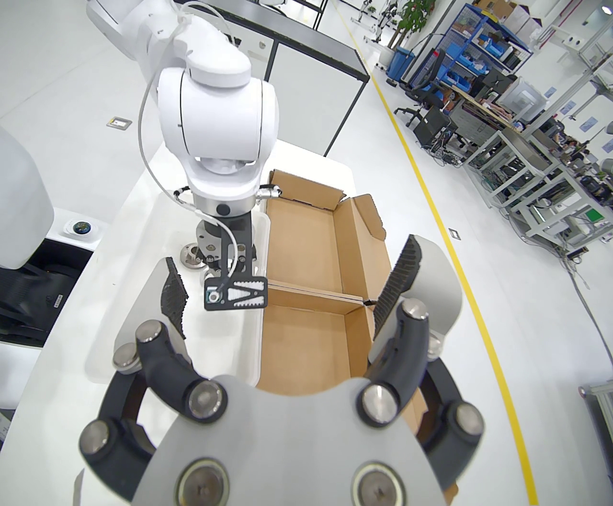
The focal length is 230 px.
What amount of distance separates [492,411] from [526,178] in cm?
351.0

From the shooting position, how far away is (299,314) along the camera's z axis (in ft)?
1.532

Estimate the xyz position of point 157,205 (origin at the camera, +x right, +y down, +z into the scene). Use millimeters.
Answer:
(-230, -65, 387)

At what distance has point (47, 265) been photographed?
2.161 feet

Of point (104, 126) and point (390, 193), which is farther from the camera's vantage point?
point (390, 193)

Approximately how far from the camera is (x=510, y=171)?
11.595ft

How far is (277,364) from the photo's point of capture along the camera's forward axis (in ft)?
1.308

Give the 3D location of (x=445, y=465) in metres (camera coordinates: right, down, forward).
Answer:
(0.040, 0.057, 0.054)

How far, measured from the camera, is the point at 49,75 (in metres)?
1.547

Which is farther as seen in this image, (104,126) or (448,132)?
(448,132)

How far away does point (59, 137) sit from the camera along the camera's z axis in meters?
1.293

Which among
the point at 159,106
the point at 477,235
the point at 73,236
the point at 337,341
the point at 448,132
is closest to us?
the point at 159,106

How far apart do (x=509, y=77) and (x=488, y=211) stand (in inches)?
77.90

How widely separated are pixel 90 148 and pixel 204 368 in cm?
162.6

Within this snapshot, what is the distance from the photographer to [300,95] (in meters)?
0.951

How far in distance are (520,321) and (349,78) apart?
2392mm

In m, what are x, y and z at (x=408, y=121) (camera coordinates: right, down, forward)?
(1.920, -2.061, 3.746)

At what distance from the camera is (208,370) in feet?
1.179

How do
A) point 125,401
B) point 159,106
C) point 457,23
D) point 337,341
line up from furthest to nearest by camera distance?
point 457,23, point 337,341, point 159,106, point 125,401

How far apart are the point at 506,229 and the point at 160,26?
3872 millimetres

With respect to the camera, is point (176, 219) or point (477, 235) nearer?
point (176, 219)

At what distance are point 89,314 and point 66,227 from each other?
0.497 meters

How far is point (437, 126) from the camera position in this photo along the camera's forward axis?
3.160 metres
